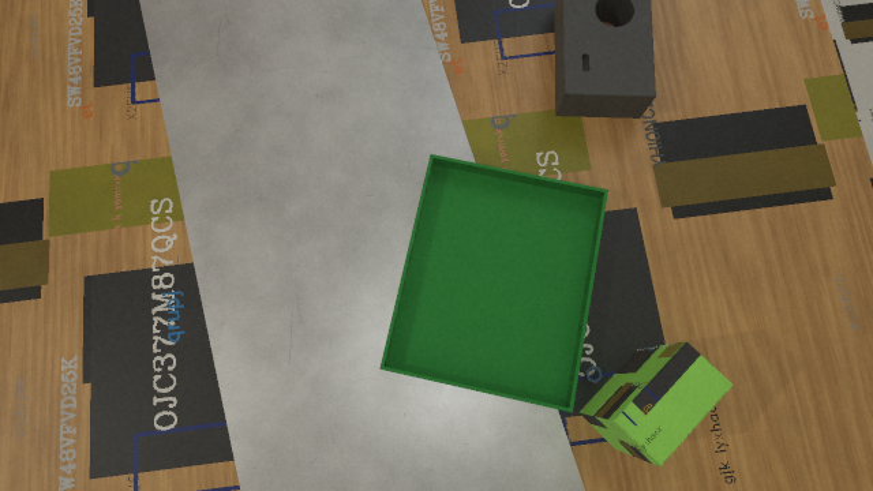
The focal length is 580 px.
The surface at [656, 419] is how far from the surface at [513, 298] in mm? 118 millimetres.
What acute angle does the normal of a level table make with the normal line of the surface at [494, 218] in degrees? 0°.
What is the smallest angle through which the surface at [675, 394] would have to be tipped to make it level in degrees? 0°.
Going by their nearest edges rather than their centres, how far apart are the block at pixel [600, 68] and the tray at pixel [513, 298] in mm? 53 millimetres.
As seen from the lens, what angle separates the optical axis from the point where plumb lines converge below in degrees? 13°.
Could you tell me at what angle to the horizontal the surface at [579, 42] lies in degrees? 0°.
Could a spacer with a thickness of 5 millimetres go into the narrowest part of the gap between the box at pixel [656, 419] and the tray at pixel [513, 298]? Yes.
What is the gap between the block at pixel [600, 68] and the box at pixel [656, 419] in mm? 159 millimetres.
